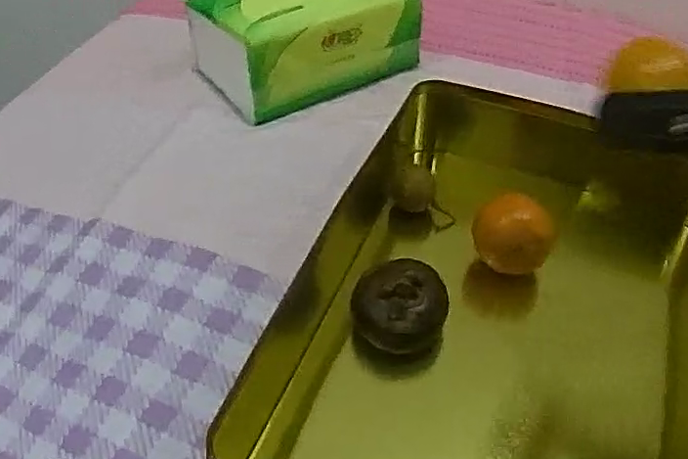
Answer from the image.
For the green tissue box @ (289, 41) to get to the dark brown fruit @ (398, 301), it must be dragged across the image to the right.
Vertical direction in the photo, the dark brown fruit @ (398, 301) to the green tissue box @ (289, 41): up.
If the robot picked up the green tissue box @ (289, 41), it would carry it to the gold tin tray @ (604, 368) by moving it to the right in the frame.
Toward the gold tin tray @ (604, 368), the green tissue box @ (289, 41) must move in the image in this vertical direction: down.
